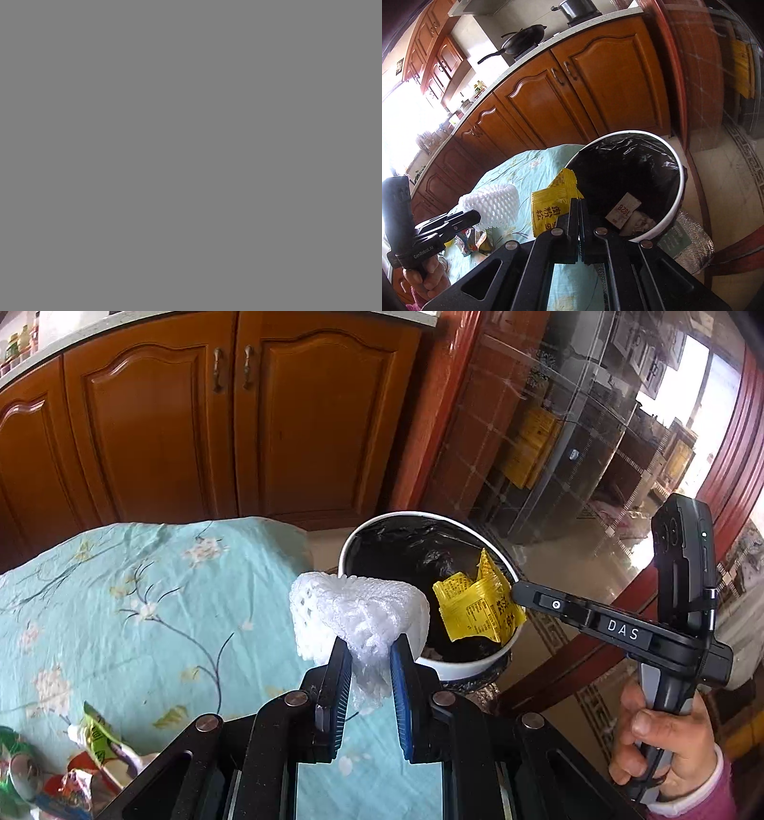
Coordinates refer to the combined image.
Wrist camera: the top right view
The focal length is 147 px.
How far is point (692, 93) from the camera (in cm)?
38.2
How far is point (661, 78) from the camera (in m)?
0.530
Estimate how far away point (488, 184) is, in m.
0.631
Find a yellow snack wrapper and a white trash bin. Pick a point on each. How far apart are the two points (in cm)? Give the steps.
Yellow snack wrapper: pixel (551, 206), depth ~ 12.9 cm
White trash bin: pixel (678, 198), depth ~ 13.9 cm
Difference across the image ~ 14.1 cm
Depth difference = 13.9 - 12.9 = 1.0 cm
Straight-line distance = sqrt(difference across the image**2 + depth difference**2) = sqrt(14.1**2 + 1.0**2) = 14.1 cm
